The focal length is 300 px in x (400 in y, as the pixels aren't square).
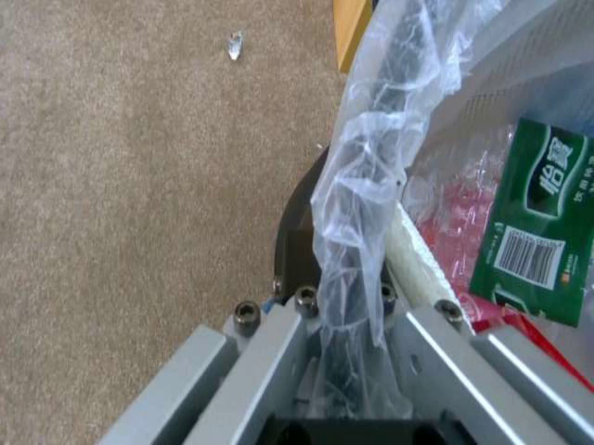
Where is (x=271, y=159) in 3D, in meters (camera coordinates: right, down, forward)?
(-0.034, -0.068, 0.419)

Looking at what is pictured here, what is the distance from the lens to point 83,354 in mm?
324

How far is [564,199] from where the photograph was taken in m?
0.177

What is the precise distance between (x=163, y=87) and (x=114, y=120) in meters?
0.071

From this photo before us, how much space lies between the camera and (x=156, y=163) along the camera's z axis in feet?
1.272

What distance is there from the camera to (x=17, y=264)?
13.07 inches

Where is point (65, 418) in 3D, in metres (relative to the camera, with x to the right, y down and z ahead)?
(-0.238, 0.150, 0.307)

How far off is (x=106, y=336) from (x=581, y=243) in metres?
0.418

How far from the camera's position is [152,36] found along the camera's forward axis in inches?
16.93

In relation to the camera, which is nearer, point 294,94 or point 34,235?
point 34,235

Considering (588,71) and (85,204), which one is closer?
(588,71)

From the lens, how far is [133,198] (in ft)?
1.220

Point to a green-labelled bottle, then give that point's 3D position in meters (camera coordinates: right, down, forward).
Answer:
(538, 217), at (0.151, -0.004, 0.185)

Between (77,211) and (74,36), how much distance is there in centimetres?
19.6

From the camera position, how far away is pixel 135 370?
0.329m

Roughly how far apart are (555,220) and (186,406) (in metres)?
0.217

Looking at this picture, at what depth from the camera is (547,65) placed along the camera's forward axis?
152mm
